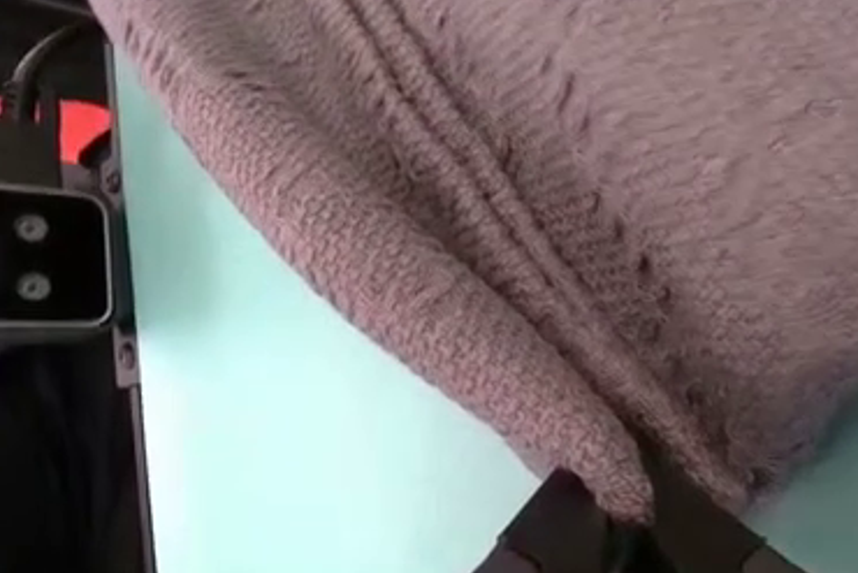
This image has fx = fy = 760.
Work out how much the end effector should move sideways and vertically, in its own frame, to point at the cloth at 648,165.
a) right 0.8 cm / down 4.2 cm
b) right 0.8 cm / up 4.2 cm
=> b)
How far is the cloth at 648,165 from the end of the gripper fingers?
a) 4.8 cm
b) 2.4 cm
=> a)
